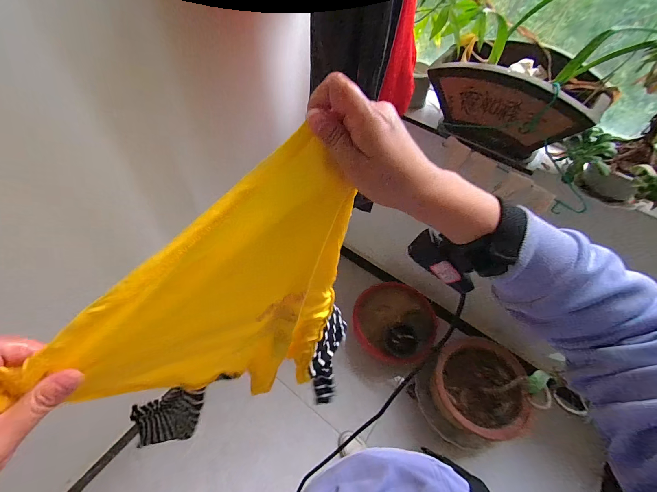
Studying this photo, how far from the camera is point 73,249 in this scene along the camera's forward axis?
1.713 feet

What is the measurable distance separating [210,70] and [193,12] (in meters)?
0.097

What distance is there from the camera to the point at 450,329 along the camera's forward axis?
45.38 inches

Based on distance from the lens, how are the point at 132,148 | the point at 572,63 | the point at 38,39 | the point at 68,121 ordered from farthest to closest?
the point at 572,63 → the point at 132,148 → the point at 68,121 → the point at 38,39

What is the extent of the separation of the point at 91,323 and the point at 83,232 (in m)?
0.427

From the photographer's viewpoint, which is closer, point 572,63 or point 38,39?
point 38,39

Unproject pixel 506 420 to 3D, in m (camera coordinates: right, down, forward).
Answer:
(0.581, 0.569, 0.971)

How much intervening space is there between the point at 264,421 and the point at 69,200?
1.056 m

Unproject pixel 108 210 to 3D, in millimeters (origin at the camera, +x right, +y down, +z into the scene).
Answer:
(-417, -67, 565)

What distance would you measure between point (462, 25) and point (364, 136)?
82.7 centimetres

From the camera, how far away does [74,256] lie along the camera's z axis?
20.55 inches

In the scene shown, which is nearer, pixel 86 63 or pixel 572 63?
pixel 86 63

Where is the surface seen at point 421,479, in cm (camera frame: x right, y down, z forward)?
(10.7, 26.8, 34.2)

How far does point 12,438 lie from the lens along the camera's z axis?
0.191 metres

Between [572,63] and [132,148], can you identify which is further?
[572,63]

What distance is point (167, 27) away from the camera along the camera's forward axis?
555 millimetres

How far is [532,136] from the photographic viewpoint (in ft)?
2.292

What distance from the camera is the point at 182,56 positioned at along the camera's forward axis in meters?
0.589

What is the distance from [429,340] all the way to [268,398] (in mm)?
691

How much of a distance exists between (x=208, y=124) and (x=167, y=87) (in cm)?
9.9

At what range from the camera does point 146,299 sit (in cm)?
22.4

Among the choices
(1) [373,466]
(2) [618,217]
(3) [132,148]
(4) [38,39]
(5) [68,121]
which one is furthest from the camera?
(2) [618,217]

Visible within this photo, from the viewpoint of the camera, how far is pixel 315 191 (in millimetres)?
267
